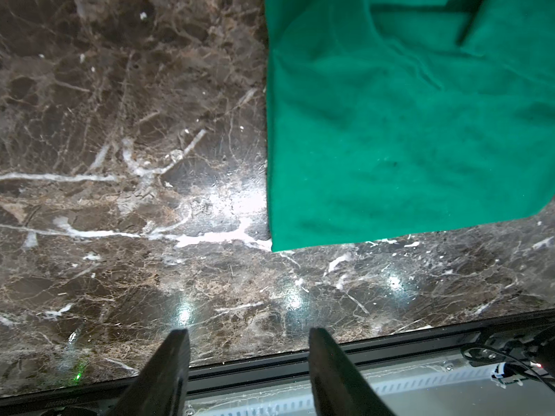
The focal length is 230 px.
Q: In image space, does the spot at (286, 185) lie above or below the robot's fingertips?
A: above
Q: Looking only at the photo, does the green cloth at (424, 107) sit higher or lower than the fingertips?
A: higher
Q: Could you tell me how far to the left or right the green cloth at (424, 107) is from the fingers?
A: right 12.0 cm
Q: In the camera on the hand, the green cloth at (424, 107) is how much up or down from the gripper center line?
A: up 7.4 cm
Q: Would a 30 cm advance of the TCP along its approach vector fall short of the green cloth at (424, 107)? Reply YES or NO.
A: NO
